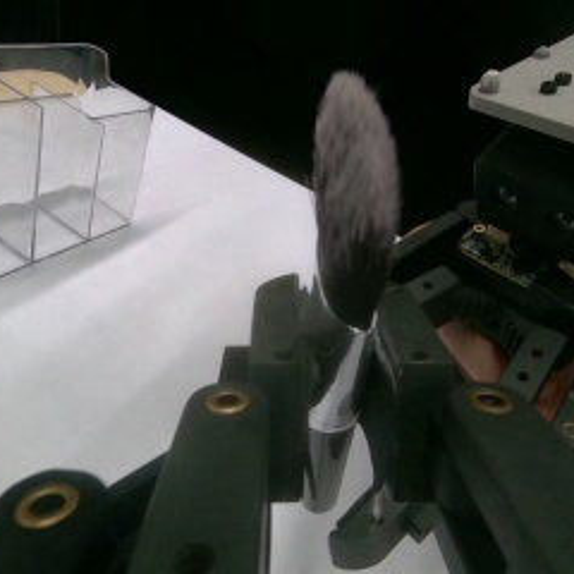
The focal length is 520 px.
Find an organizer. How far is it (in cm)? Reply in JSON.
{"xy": [13, 132], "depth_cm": 23.5}
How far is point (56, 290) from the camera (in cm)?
28.6
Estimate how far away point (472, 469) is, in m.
0.063
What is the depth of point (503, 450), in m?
0.061
